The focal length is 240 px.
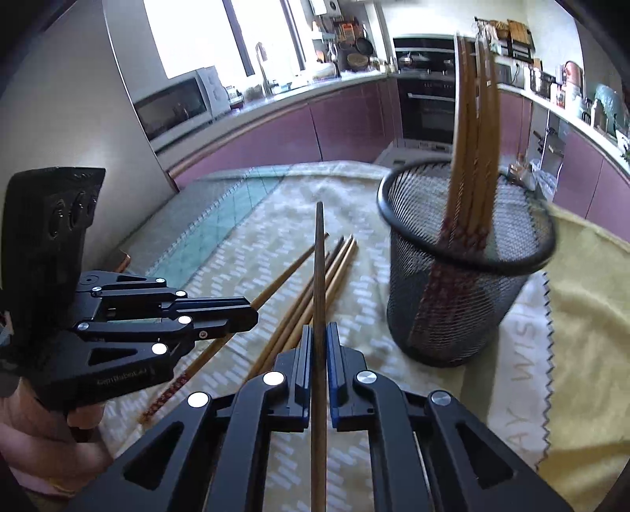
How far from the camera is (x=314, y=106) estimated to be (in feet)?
3.136

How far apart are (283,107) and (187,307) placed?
94.7 centimetres

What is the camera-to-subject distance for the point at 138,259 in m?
0.312

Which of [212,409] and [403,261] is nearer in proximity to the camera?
[212,409]

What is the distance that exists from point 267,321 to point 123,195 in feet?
1.492

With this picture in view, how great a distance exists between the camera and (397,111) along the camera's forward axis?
181.1 centimetres

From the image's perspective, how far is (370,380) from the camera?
0.253 feet

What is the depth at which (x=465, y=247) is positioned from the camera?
111 millimetres

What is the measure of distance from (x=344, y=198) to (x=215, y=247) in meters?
0.165

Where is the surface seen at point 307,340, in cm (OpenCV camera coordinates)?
(-0.4, 3.0, 10.6)

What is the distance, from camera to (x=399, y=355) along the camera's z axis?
14.4cm

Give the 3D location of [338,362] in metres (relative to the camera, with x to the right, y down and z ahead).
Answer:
(0.008, 0.035, 0.089)

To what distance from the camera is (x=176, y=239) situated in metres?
0.315

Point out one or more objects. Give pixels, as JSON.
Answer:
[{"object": "darker brown chopstick", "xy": [320, 256]}]

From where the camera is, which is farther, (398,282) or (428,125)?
(428,125)

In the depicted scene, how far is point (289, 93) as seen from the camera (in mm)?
896

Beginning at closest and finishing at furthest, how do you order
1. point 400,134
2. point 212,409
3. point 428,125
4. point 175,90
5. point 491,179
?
point 212,409
point 491,179
point 175,90
point 428,125
point 400,134

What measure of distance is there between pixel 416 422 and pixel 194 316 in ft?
0.406
